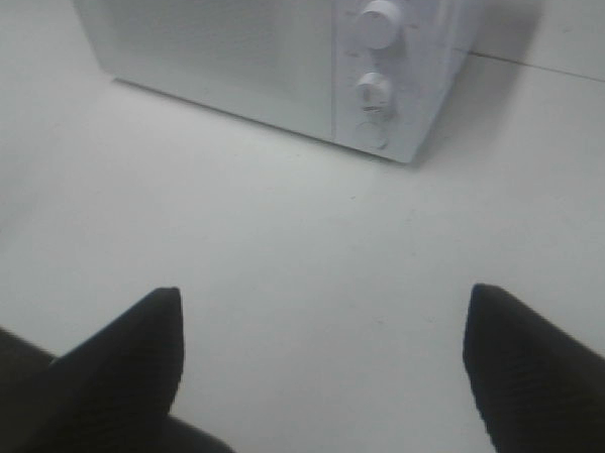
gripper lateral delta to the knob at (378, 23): right 2.1 inches
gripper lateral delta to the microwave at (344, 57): right 1.1 inches
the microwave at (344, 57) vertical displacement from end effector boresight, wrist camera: up 0.8 inches
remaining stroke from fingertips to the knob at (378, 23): 13.5 inches
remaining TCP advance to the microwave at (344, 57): 15.5 inches
